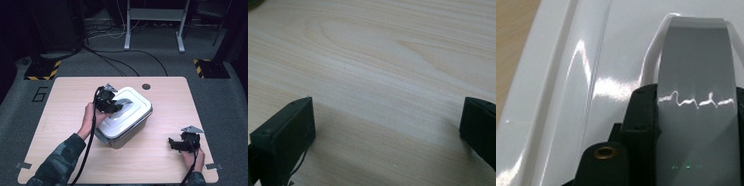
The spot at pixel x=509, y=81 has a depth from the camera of 308 mm.
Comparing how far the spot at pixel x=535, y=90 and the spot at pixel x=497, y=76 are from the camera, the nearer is the spot at pixel x=535, y=90.
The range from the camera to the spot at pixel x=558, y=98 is 158 mm.
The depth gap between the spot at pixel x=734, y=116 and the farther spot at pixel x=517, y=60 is 236 mm.
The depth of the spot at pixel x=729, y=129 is 82 mm.
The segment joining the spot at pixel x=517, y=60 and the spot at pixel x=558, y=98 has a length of 181 mm.
